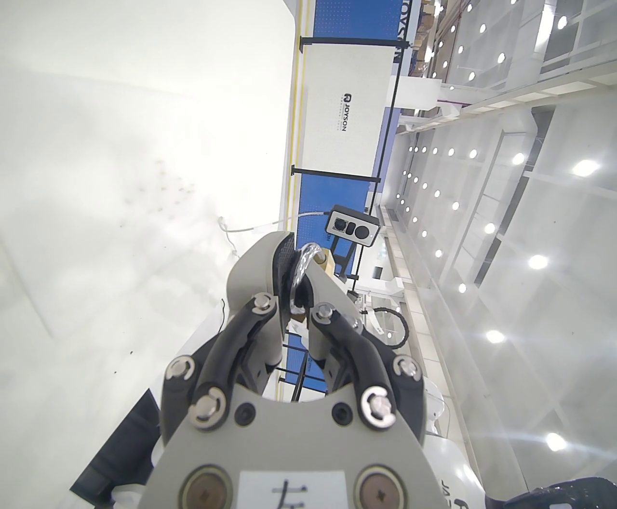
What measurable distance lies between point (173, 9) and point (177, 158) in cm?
15.4

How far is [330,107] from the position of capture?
8.338ft

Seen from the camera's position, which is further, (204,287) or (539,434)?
(539,434)

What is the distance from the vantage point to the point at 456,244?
4.619m

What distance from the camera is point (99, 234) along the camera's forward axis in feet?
0.688

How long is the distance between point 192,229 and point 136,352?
0.182m

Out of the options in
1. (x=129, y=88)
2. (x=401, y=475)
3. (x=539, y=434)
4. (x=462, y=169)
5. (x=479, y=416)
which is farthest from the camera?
(x=462, y=169)

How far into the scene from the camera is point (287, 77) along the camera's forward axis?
572 mm

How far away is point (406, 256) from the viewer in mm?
6505

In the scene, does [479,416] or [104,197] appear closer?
[104,197]

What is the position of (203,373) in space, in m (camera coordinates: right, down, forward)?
(-0.029, 0.035, 0.068)

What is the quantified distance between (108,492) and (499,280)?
452.5 centimetres

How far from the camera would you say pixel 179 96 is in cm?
26.3

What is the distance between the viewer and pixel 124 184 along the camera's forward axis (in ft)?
0.734

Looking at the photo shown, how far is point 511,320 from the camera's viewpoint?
119.46 inches

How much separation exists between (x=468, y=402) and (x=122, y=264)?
505.8 cm

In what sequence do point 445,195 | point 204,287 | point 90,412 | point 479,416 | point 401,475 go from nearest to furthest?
1. point 401,475
2. point 90,412
3. point 204,287
4. point 479,416
5. point 445,195

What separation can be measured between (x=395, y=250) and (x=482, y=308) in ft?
10.039

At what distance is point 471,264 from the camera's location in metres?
4.174

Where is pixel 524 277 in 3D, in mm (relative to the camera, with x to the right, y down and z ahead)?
(2997, 308, 2924)

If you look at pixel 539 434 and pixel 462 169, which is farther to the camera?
pixel 462 169

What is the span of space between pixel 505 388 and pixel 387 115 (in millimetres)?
3863

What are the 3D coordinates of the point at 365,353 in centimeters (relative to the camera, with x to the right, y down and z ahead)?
(2.1, 3.2, 7.5)
